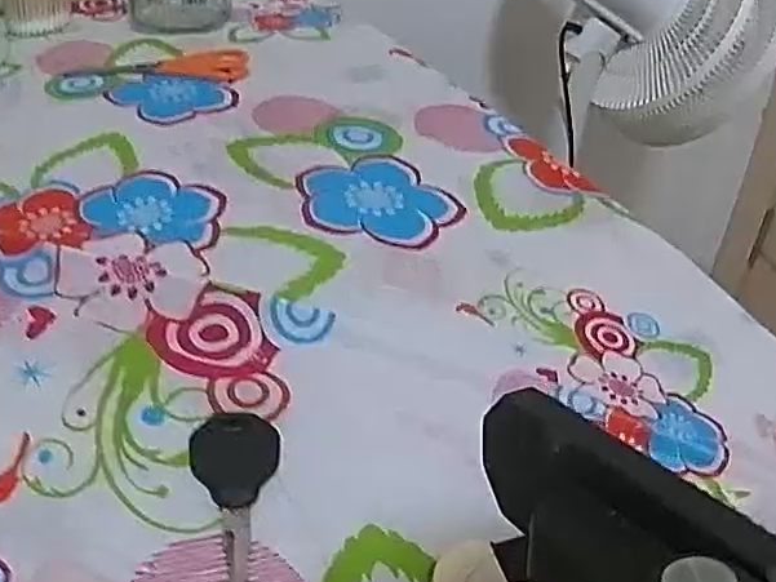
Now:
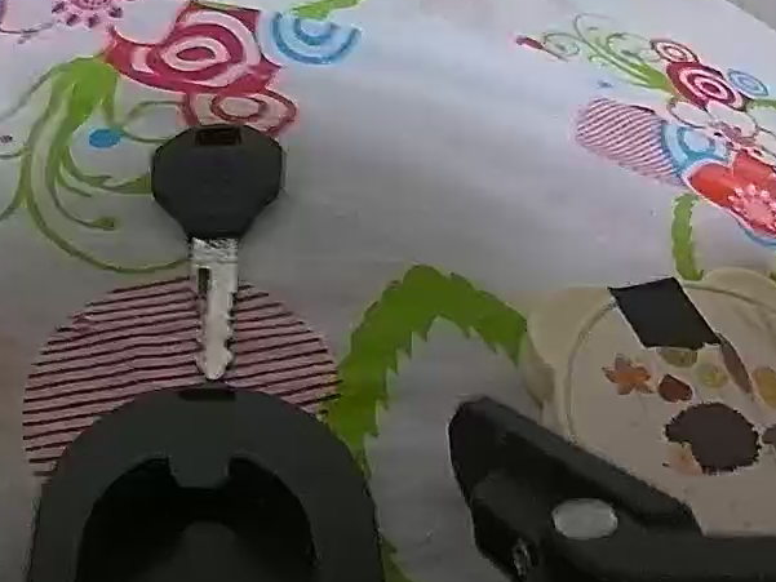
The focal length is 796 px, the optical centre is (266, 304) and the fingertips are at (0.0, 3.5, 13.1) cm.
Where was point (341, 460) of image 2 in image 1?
out of view
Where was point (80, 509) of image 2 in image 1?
out of view
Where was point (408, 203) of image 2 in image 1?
[365, 470]
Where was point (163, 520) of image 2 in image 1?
out of view
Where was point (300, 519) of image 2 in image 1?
out of view
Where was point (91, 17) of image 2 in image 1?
[130, 289]
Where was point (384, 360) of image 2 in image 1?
out of view
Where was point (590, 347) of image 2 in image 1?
out of view
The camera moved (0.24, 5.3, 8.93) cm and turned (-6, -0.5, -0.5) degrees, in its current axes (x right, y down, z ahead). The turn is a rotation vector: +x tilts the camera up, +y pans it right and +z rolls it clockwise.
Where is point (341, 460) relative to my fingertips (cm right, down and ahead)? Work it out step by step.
In image 1: out of view, so can't triangulate
Estimated depth: about 12.7 cm
Right of the camera = (x - centre x) * depth / focal length = (341 - 266) * 12.7 / 796 = 1.2 cm
Down from the camera = (y - centre y) * depth / focal length = (460 - 304) * 12.7 / 796 = 2.5 cm
From the fingertips = (right, down, depth) - fingertips = (1.2, 2.5, 12.7) - (0.0, 3.5, 13.1) = (1.2, -1.0, -0.4) cm
Between the fingers? maybe
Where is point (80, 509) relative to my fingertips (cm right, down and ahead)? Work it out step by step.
In image 1: out of view, so can't triangulate
Estimated depth: about 11.8 cm
Right of the camera: about -2.9 cm
Down from the camera: about 3.2 cm
From the fingertips = (right, down, depth) - fingertips = (-2.9, 3.2, 11.8) - (0.0, 3.5, 13.1) = (-2.9, -0.3, -1.3) cm
Between the fingers? maybe
